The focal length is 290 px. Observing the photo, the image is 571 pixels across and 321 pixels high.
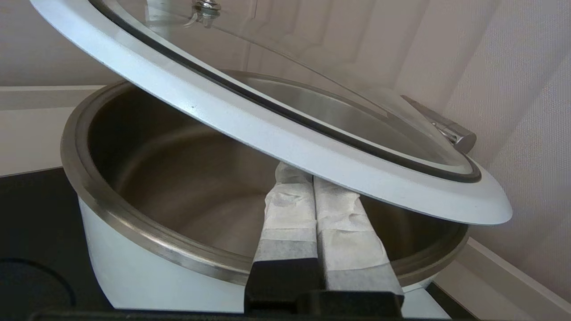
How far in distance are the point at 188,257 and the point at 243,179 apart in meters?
0.217

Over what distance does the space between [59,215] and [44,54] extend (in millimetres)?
316

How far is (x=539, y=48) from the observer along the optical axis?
279 mm

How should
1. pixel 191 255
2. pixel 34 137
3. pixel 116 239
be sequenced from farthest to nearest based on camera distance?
pixel 34 137
pixel 116 239
pixel 191 255

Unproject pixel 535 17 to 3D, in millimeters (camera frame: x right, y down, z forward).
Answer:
(244, -142, 279)

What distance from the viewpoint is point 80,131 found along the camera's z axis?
0.189 m

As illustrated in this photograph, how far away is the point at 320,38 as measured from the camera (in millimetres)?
488

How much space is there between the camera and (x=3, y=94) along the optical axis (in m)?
0.379

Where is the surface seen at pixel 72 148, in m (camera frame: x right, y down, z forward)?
(-0.129, -0.008, 0.170)

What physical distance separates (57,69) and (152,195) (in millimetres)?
346

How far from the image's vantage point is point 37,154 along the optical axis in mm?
322

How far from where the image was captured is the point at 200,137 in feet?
1.064

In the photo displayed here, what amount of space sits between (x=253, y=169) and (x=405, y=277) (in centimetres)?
23.0

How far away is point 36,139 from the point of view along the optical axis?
34.6cm

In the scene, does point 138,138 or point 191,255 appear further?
point 138,138

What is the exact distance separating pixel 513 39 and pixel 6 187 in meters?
0.526

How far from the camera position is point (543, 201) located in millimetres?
291

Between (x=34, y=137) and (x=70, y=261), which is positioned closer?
(x=70, y=261)

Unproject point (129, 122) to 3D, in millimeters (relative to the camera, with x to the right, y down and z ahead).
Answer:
(-145, -36, 263)

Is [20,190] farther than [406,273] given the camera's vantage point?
Yes

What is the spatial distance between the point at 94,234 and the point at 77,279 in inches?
3.18

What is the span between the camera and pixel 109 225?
135mm

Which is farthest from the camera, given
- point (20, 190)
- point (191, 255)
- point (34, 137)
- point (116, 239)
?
point (34, 137)
